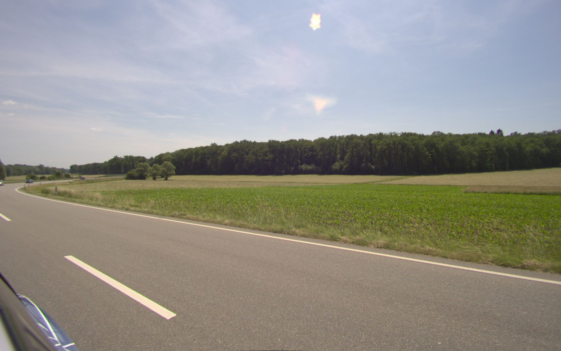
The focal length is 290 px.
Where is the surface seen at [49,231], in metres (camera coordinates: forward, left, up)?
(8.67, 6.73, -1.66)

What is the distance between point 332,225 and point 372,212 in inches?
233

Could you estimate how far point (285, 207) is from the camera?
26.1m

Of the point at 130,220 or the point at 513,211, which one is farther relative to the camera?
the point at 513,211

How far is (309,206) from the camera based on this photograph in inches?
999

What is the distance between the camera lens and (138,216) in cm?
1243

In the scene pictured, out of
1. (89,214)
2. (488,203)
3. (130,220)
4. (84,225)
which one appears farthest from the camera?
(488,203)

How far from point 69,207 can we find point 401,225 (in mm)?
18868

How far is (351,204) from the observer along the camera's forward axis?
24.6 meters

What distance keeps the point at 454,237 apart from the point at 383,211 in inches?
324

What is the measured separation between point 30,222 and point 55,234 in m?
3.90

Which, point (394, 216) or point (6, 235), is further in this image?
point (394, 216)

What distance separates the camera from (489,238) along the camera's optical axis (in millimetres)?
12560

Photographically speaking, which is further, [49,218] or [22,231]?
[49,218]

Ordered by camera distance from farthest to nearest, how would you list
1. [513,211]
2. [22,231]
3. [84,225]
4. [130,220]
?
[513,211]
[130,220]
[84,225]
[22,231]

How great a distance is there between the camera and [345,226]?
16.3m

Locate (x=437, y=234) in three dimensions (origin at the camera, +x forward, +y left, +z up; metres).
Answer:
(13.46, -7.43, -2.70)

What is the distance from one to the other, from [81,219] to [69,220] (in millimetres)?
426

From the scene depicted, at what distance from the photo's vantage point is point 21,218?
39.6 feet

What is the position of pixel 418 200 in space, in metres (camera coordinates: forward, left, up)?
(29.38, -14.34, -2.58)

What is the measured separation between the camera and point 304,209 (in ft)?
76.2

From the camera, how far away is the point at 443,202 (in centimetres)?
2608

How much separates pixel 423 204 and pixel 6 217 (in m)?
27.7
